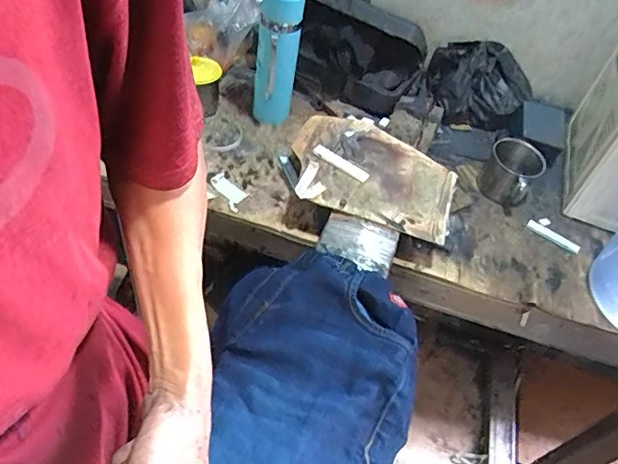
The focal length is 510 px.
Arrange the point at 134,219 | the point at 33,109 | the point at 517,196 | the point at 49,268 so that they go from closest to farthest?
the point at 33,109 → the point at 49,268 → the point at 134,219 → the point at 517,196

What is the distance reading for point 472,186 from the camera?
82.9cm

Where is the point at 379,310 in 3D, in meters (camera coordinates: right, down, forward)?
(0.076, 0.085, 0.555)

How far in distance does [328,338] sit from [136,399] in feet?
0.647

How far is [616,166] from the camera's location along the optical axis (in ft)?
2.500

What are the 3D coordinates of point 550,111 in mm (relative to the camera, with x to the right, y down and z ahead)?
(430, -214, 915)

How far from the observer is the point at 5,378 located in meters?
0.288

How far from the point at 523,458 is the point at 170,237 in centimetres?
131.3

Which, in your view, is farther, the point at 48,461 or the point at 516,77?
the point at 516,77

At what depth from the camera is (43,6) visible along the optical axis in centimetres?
23.8

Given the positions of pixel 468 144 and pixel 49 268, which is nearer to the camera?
pixel 49 268

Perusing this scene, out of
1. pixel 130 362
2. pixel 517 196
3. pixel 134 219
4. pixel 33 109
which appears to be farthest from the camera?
pixel 517 196

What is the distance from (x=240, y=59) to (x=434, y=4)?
37.8 centimetres

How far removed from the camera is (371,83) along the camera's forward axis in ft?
2.870

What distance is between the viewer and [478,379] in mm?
1481

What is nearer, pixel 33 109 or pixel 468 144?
pixel 33 109

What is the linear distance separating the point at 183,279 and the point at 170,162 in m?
0.088

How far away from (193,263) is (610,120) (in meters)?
0.698

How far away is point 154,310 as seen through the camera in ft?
1.299

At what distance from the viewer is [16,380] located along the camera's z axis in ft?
0.969

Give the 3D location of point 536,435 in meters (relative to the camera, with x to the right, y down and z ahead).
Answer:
(0.604, 0.540, 1.366)

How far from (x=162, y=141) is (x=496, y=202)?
59.8cm

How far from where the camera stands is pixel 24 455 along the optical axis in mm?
333
